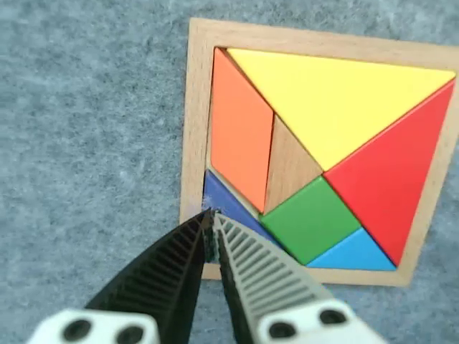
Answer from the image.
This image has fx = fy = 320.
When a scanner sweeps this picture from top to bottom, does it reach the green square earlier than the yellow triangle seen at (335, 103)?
no
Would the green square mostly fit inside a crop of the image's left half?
no
